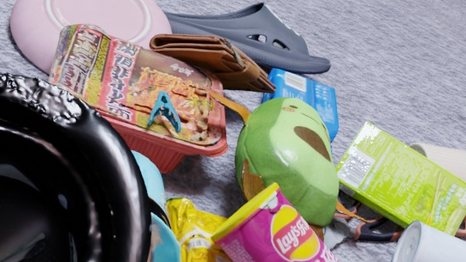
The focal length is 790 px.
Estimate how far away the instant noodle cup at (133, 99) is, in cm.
82.9
